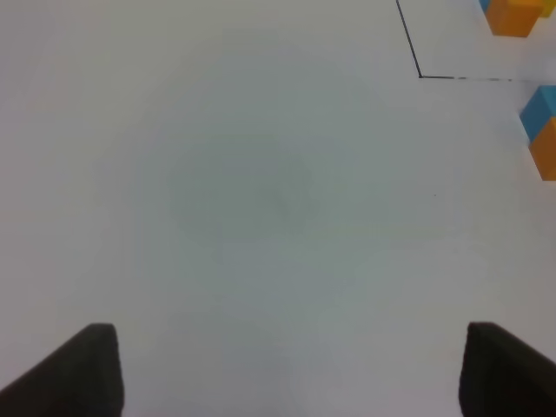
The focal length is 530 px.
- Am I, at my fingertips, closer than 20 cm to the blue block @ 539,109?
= no
